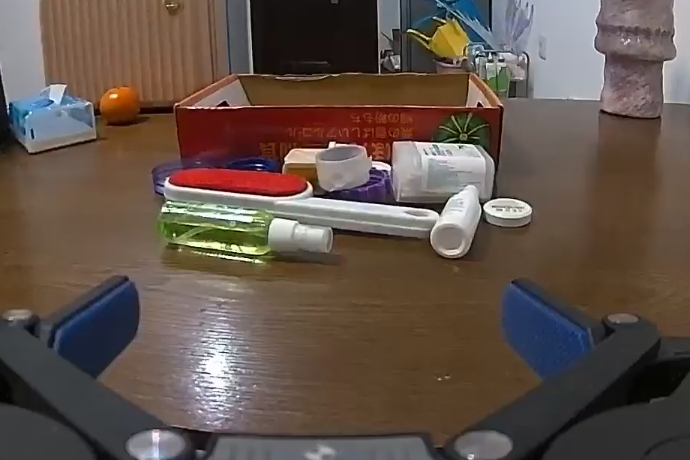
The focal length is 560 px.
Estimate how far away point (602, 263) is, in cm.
35.0
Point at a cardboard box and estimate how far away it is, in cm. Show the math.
Position in the image: (244, 115)
Endpoints: (175, 115), (502, 117)
Apparent size = sqrt((502 - 175)^2 + (117 - 115)^2) = 327 px
Actual size ≈ 32.3 cm
Distance from the camera = focal length * actual size / apparent size = 560 * 32.3 / 327 = 55.3 cm
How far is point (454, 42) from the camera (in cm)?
285.3
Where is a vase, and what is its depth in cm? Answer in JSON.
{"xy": [635, 23], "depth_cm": 72.2}
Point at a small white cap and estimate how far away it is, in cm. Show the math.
Position in the image: (285, 237)
Endpoints: (268, 235), (332, 235)
Apparent size = 332 - 268 = 64 px
Actual size ≈ 4.3 cm
Distance from the camera = focal length * actual size / apparent size = 560 * 4.3 / 64 = 37.6 cm
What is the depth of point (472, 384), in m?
0.244
